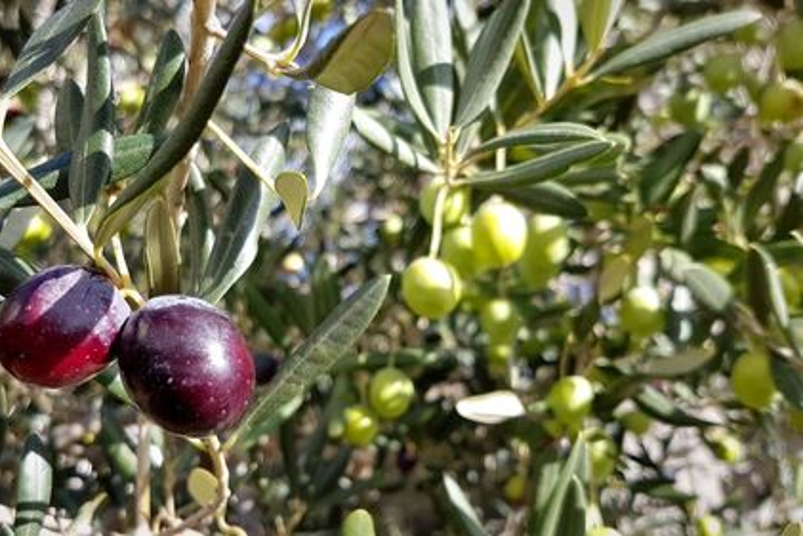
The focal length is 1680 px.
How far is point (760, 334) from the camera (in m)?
0.390
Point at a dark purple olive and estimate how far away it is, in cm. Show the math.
Pixel: (185, 365)
Opposite edges: (140, 309), (233, 422)
Apparent size = sqrt((233 - 140)^2 + (422 - 309)^2) = 146 px
Real size: about 2.2 cm
Depth = focal length * real size / apparent size = 1680 * 2.2 / 146 = 25.3 cm
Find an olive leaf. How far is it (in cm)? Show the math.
Pixel: (94, 126)
Opposite edges: (82, 224), (103, 4)
Apparent size = sqrt((103 - 82)^2 + (224 - 4)^2) = 221 px
Real size: about 3.6 cm
Depth = focal length * real size / apparent size = 1680 * 3.6 / 221 = 27.4 cm
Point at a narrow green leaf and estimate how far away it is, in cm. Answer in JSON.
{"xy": [48, 180], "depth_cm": 27.8}
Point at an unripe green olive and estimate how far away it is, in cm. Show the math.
Pixel: (544, 250)
Opposite edges: (533, 287), (554, 216)
Apparent size = sqrt((554 - 533)^2 + (287 - 216)^2) = 74 px
Real size: about 1.8 cm
Depth = focal length * real size / apparent size = 1680 * 1.8 / 74 = 40.9 cm
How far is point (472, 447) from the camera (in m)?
0.529
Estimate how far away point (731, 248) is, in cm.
42.4
